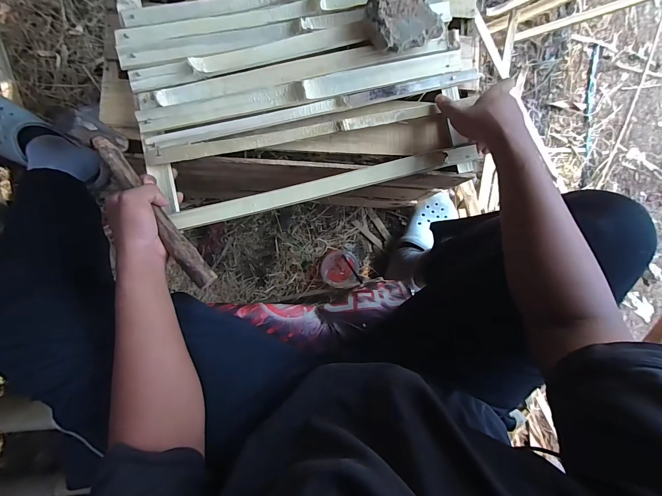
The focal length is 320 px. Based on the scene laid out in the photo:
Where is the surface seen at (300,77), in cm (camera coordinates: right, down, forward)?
(-4.5, -25.5, 47.7)

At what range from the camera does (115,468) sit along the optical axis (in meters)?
0.32

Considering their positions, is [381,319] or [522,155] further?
[381,319]

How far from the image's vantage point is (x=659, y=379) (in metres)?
0.22

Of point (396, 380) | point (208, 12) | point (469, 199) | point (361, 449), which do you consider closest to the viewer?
point (361, 449)

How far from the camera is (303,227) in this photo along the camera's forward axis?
837mm

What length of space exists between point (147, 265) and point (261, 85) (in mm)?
302

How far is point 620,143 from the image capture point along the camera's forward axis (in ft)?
3.21

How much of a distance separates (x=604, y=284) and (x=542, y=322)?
7.3 cm

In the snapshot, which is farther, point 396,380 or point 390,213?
point 390,213

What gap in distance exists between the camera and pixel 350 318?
60.8cm

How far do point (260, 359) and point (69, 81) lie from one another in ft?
2.54

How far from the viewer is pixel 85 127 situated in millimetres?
400

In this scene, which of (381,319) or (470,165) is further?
(381,319)

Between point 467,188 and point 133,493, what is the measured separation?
87.8cm

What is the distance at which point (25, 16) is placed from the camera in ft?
2.32

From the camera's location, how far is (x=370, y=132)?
0.51 meters

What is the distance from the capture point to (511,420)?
1.488 ft

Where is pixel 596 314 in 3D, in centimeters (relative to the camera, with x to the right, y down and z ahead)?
(27.9, 7.0, 33.7)

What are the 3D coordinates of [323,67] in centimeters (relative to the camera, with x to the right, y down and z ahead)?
(-1.1, -26.8, 47.6)

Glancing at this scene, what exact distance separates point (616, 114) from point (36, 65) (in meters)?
1.55

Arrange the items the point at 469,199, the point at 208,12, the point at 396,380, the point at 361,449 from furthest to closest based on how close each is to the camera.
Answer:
the point at 469,199 > the point at 208,12 > the point at 396,380 > the point at 361,449

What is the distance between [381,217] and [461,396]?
540 millimetres
